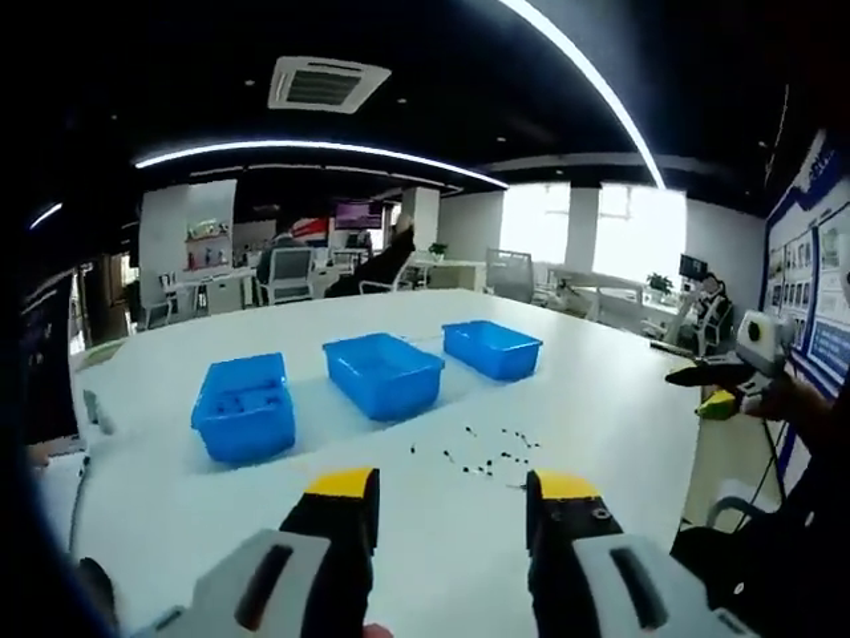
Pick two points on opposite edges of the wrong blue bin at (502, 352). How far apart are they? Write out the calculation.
Physical size ≈ 18.2 cm
Edges: (443, 332), (534, 366)
Size in pixels = √((534 − 443)² + (366 − 332)²) = 97 px
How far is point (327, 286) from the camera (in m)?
2.880
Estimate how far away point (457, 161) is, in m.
3.836
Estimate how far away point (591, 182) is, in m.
3.704
